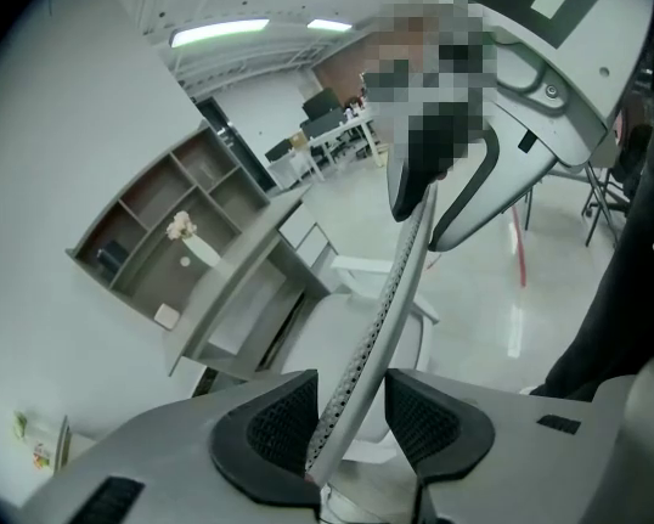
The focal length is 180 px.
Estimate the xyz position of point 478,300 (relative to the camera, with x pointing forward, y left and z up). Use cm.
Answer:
(74.2, -77.0, -18.5)

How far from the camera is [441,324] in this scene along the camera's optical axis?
775 millimetres

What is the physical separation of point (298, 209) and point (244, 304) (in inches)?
25.36

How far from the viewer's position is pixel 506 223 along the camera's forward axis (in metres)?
0.919

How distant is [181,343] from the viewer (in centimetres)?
53.6

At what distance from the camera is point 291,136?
9.130 ft

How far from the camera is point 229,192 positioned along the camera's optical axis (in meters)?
0.999

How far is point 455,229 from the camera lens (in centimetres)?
9.9

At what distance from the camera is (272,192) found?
12.325 feet

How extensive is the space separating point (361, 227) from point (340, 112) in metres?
1.775

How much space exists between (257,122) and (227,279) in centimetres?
418.3

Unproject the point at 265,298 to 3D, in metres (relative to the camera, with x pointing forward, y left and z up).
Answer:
(1.147, 0.398, -0.229)

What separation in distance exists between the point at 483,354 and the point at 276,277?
1.236 m

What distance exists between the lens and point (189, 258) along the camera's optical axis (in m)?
0.883

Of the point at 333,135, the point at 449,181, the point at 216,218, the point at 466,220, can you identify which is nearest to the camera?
the point at 466,220

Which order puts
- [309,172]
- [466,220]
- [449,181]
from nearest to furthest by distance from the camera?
[466,220]
[449,181]
[309,172]

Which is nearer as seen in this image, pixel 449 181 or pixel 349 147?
pixel 449 181

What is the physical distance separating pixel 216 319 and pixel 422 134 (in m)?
0.771

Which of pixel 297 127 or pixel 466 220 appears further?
pixel 297 127

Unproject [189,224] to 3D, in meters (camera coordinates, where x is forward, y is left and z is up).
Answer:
(0.712, 0.600, 0.174)

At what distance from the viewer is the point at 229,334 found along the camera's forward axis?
97.9 cm

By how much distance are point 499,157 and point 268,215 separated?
0.952 metres

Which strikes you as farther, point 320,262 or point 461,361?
point 320,262
